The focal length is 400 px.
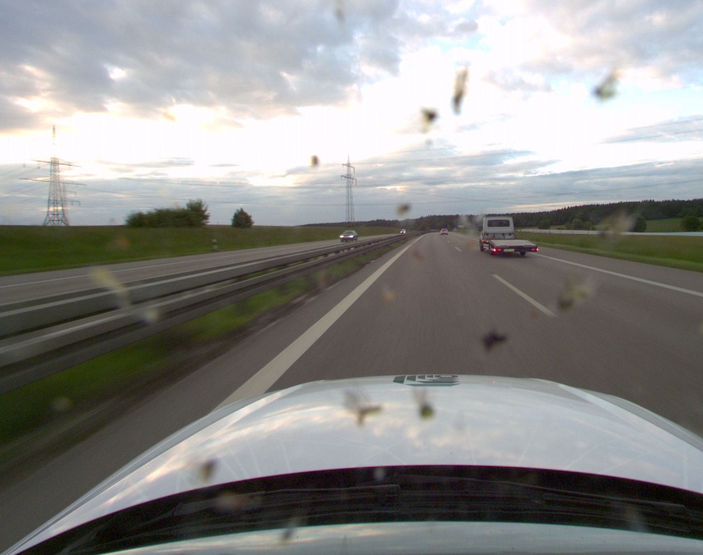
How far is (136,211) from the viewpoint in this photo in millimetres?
46676

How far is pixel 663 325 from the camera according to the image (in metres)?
5.38

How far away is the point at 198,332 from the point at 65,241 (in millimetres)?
30975

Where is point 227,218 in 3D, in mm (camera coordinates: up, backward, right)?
(9577, -67208, -19201)

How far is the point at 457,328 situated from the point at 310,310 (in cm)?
302

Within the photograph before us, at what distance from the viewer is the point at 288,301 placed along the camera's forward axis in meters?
8.83

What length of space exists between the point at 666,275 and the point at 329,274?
10328mm

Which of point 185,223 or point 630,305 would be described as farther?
point 185,223

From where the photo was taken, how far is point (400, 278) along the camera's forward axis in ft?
39.7

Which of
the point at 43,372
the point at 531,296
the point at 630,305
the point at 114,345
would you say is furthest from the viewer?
the point at 531,296

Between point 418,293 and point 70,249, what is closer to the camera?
point 418,293

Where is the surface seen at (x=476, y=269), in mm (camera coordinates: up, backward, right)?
(266, -13835, 4540)

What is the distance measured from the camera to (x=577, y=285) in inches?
371

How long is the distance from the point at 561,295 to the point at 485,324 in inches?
125

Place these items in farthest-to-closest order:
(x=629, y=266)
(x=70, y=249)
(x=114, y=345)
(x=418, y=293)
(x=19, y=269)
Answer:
(x=70, y=249), (x=19, y=269), (x=629, y=266), (x=418, y=293), (x=114, y=345)

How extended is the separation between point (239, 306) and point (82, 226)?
37.2 meters

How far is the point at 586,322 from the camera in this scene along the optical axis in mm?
5802

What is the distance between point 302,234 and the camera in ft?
255

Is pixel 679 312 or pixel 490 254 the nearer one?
pixel 679 312

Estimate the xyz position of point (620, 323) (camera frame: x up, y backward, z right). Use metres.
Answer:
(-0.72, -5.59, 4.13)

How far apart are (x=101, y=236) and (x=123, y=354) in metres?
35.0

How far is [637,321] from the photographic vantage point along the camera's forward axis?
570 centimetres

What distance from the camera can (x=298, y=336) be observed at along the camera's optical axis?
235 inches
